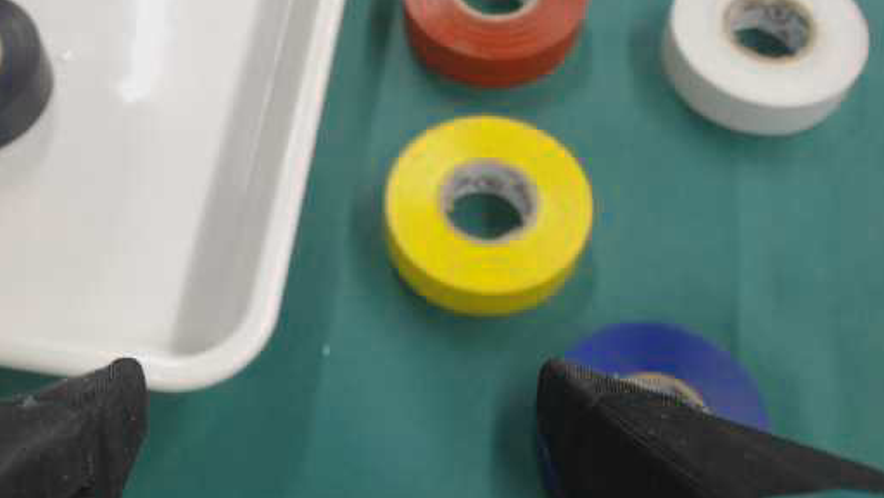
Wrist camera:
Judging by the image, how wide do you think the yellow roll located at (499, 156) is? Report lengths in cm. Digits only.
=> 7.3
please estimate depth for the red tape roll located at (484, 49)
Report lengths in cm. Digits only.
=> 42.4
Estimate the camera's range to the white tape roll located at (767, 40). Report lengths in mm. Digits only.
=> 444
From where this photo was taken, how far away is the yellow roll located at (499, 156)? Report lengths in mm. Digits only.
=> 402
